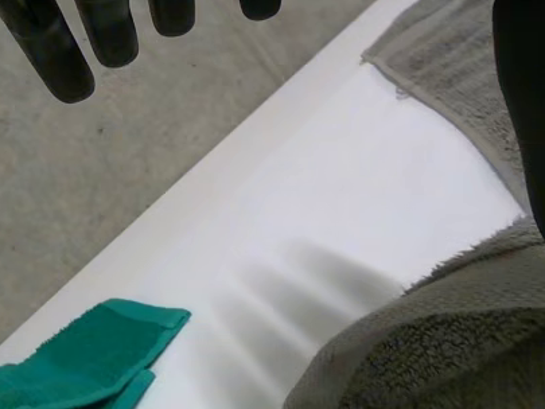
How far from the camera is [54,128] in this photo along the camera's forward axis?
574 millimetres

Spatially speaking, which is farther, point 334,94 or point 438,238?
point 334,94

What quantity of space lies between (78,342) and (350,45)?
427 millimetres

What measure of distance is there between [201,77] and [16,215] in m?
0.259

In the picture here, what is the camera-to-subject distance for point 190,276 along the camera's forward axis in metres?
0.394

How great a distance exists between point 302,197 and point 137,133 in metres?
0.301

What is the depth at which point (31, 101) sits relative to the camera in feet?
1.839

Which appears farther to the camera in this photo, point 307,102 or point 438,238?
point 307,102

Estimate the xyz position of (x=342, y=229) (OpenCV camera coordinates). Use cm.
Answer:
(4.1, 1.5, 31.2)

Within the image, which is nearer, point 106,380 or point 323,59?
point 106,380

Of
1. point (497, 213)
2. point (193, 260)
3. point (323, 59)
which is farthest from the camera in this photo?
point (323, 59)

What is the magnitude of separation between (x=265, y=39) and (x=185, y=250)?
32.6 cm

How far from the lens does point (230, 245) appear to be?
0.392 meters

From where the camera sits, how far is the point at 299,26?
0.668 m

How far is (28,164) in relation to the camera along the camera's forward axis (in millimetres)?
570

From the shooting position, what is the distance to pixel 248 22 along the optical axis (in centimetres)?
63.8

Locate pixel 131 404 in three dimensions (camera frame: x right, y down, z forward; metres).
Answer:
(-0.080, 0.113, 0.294)

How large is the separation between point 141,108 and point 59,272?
0.692 feet

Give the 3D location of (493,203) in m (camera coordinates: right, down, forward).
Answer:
(0.105, 0.000, 0.250)

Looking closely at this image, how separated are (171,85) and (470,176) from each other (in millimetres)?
423

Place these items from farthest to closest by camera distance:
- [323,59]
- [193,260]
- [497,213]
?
1. [323,59]
2. [193,260]
3. [497,213]

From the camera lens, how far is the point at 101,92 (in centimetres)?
58.6

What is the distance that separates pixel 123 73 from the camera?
23.27 inches
